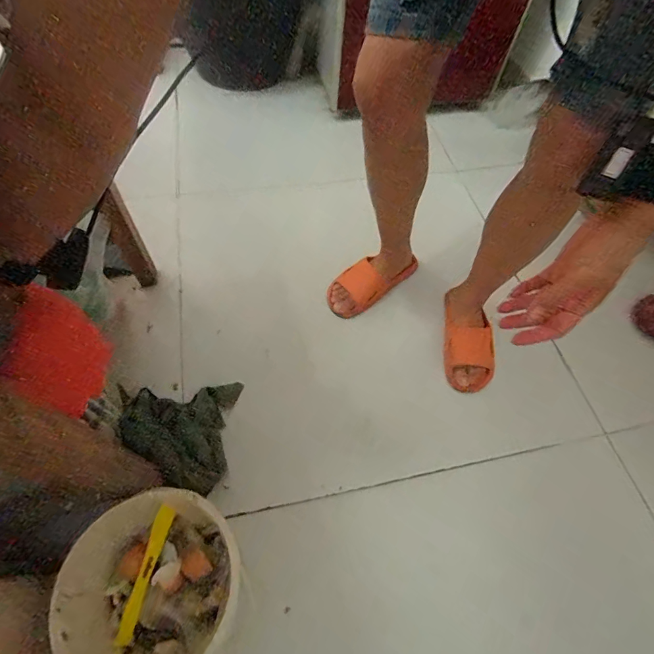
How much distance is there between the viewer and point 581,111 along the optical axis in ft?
1.418

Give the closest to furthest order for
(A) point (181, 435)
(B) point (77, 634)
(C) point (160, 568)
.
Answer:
(B) point (77, 634)
(C) point (160, 568)
(A) point (181, 435)

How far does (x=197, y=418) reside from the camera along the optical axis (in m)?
0.674

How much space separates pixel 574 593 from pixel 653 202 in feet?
2.392

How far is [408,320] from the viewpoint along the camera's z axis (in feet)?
3.164

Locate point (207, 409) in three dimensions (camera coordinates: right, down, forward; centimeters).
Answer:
(-21.8, 15.1, 69.1)

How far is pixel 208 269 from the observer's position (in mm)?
914

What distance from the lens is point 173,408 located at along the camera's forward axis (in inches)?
26.91

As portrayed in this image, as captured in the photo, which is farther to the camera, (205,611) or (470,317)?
(470,317)

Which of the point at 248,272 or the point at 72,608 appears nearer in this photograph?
the point at 72,608

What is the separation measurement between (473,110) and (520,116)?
154mm

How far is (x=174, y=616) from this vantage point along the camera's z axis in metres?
0.479

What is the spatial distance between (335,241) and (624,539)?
86.2 centimetres

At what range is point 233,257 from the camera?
3.076ft

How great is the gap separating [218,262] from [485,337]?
638 mm

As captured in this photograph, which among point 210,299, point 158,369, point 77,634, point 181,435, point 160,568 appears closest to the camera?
point 77,634

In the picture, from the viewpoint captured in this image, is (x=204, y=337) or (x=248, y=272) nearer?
(x=204, y=337)

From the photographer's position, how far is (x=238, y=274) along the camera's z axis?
3.020ft

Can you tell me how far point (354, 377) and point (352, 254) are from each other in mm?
323

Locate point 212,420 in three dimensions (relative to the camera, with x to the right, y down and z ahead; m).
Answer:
(-0.209, 0.169, 0.688)

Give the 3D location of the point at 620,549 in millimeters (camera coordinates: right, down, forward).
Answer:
(544, 411, 700)

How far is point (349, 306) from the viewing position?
842 millimetres

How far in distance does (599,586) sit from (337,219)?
0.945m
